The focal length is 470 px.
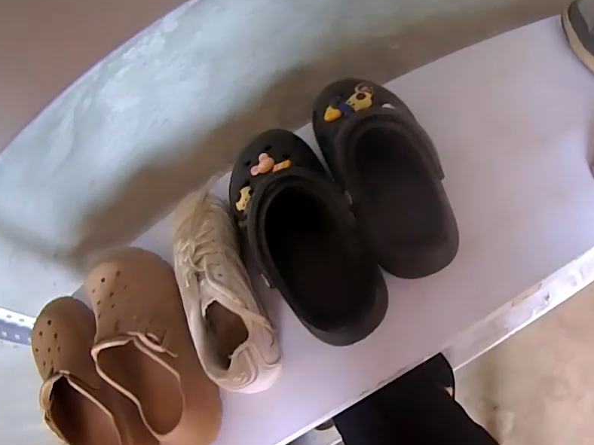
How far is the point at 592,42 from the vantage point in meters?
0.459

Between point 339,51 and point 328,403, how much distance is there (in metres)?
0.458

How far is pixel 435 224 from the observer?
41.4 cm

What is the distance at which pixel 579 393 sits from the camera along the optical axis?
0.915 m

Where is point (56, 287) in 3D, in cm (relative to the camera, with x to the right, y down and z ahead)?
(-42.9, 8.5, 73.4)

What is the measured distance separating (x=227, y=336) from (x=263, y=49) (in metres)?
0.351

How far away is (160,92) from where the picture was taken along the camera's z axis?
546mm

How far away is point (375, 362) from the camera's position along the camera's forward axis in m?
0.429

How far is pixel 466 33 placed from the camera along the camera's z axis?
650 mm

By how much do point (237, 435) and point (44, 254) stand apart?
0.415 m

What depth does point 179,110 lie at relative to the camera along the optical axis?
59.0cm

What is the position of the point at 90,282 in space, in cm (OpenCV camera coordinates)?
(-23.4, 5.2, 48.0)

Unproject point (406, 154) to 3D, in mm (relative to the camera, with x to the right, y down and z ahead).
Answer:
(98, -65, 422)

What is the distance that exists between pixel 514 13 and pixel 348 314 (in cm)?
57.6

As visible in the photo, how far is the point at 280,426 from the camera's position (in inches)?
17.12

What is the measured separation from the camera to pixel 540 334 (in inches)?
40.05
